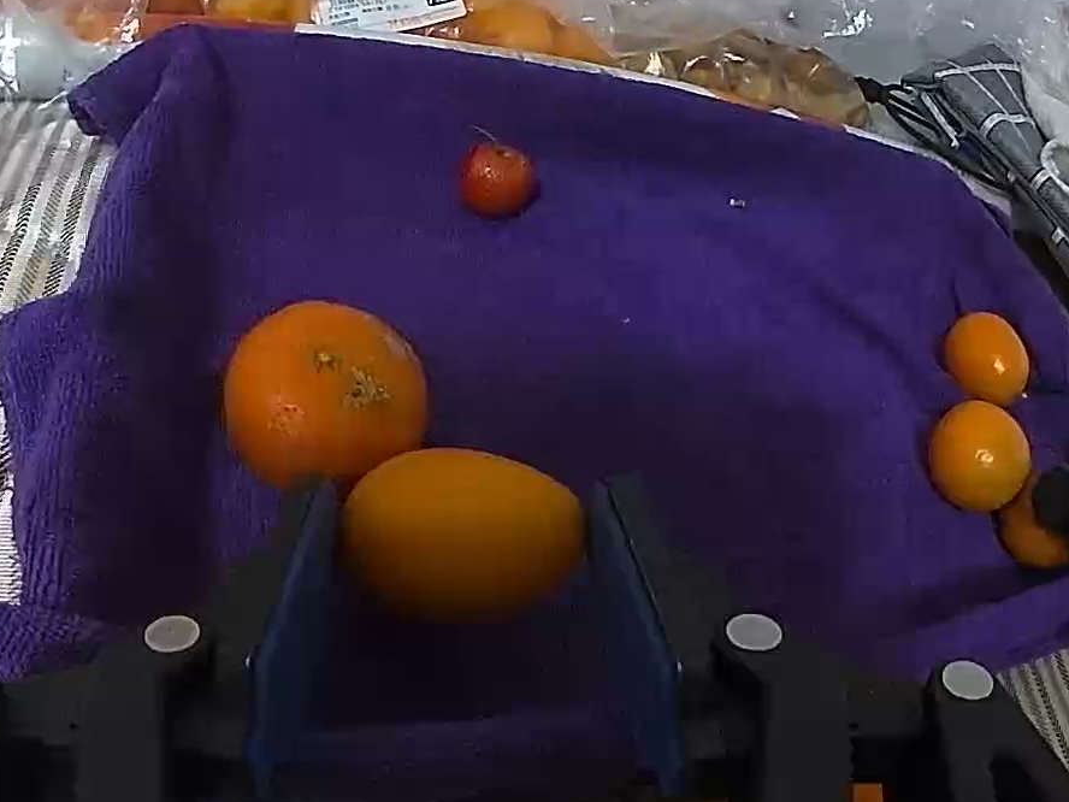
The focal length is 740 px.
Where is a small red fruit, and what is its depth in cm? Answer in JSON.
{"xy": [498, 180], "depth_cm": 22.0}
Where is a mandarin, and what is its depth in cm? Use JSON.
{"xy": [326, 393], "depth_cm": 13.3}
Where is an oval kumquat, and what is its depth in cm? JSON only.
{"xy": [462, 541], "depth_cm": 10.4}
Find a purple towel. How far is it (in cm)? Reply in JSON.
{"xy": [715, 312], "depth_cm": 22.3}
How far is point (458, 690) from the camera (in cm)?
12.7
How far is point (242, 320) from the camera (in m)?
0.18
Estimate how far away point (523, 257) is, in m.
0.22
